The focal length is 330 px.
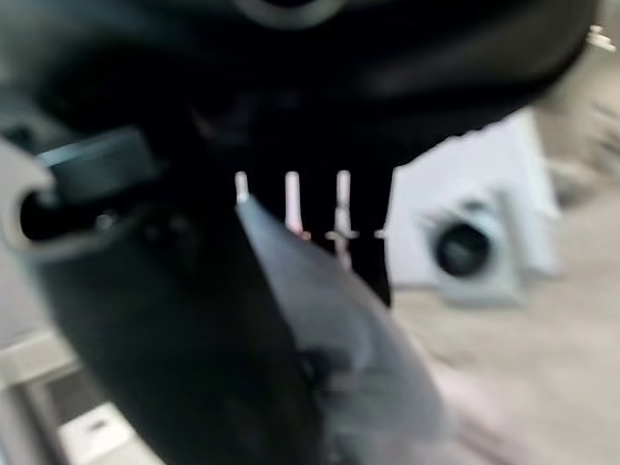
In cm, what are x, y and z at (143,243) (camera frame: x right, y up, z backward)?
(-3.0, -0.2, -6.1)

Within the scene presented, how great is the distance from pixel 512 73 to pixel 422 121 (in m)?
0.018

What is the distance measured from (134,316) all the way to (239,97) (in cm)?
4.6

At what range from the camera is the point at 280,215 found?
11.1 cm

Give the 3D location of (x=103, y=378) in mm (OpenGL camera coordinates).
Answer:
(-43, -31, -70)

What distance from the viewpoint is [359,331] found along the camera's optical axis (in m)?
0.096

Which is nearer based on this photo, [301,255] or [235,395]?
[235,395]

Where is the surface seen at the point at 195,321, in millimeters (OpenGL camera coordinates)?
(-23, -18, -68)

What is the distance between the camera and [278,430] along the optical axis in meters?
0.081

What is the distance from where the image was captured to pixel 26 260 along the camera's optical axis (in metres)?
0.062

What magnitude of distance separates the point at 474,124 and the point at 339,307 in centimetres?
5.8

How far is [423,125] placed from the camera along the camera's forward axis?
7.5 centimetres

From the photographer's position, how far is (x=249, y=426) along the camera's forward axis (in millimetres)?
78

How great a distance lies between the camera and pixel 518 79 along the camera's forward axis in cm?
6.7

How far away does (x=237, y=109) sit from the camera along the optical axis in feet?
0.218

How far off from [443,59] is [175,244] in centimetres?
6.0

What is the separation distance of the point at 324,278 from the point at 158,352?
0.046 metres

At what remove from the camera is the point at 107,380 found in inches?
2.76

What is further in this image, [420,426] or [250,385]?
[420,426]

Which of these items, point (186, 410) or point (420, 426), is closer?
point (186, 410)
